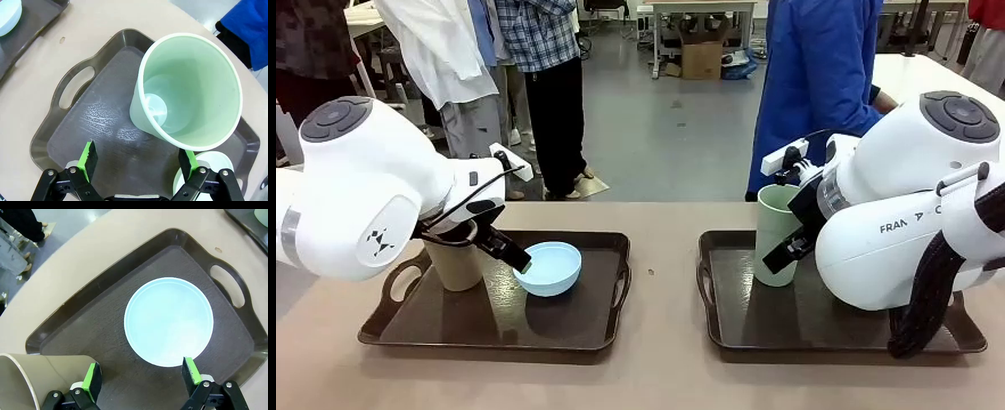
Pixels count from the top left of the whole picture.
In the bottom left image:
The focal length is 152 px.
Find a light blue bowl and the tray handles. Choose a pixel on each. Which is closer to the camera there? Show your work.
Light blue bowl: pixel (168, 322), depth ≈ 18.8 cm
Tray handles: pixel (228, 284), depth ≈ 23.4 cm
Compare the depths: 18.8 < 23.4
Closer: light blue bowl
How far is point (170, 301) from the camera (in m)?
0.193
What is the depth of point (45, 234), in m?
1.542
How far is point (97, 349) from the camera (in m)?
0.250
